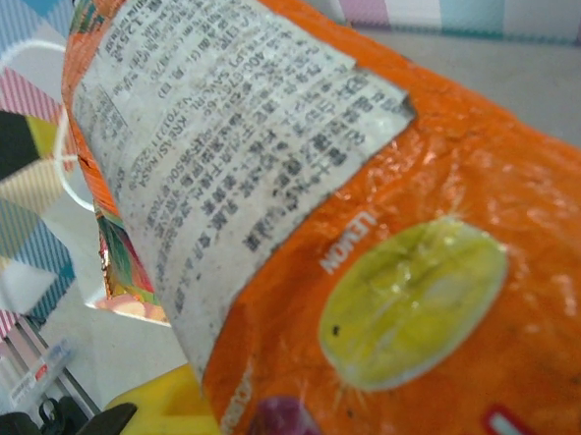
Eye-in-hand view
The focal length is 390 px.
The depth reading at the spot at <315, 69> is 0.060 m.
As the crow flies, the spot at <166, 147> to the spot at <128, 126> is 0.011 m.
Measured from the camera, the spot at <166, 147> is 0.063 m away.
